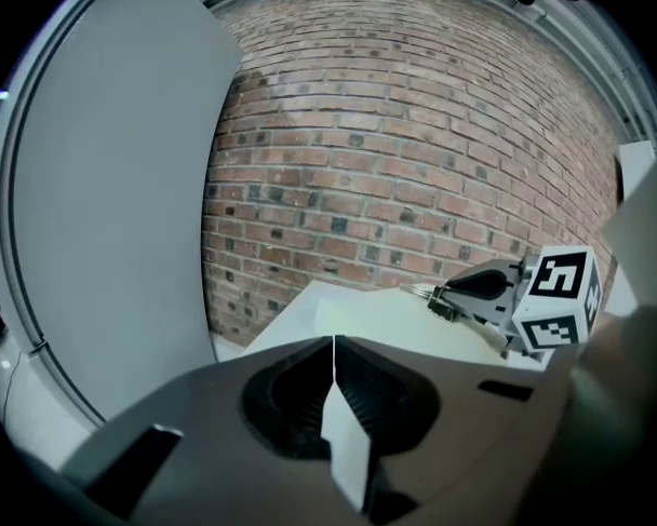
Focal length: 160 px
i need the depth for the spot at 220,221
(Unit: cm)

50.3

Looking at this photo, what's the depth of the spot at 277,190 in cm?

44.2

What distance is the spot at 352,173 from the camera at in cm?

39.3

